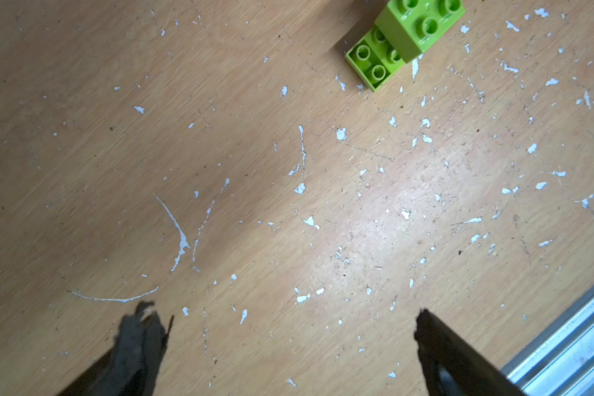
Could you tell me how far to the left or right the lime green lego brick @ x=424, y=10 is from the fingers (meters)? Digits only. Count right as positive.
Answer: +0.07
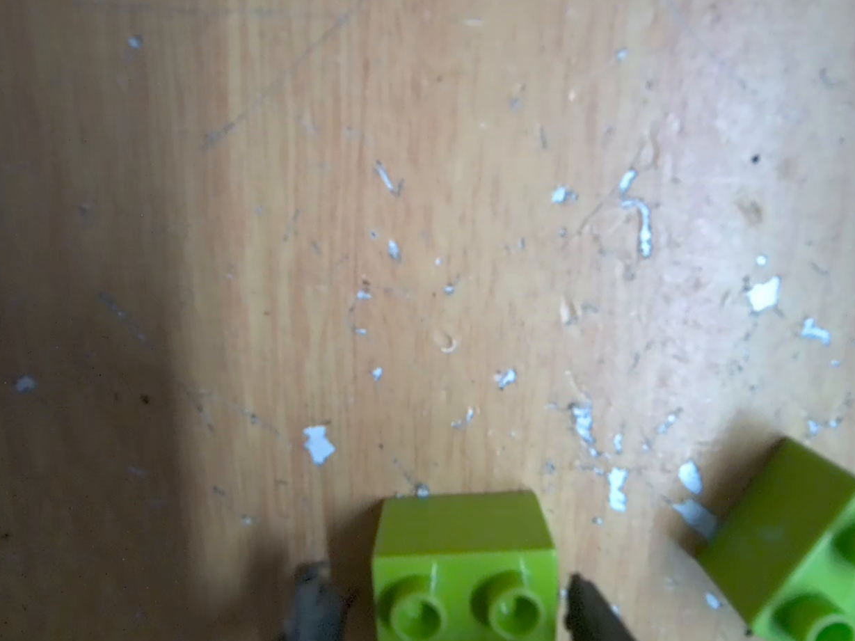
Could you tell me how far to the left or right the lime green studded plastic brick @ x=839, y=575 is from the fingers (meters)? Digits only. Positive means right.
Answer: +0.07
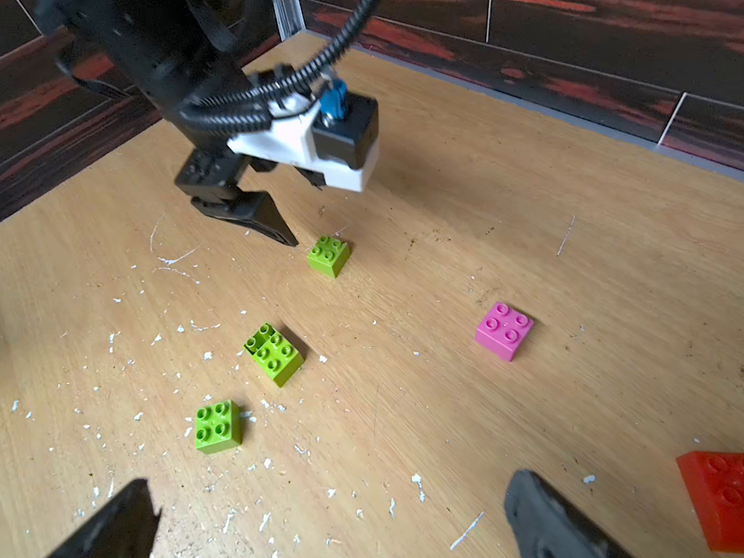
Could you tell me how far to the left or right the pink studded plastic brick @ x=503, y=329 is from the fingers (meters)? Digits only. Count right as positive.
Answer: +0.14
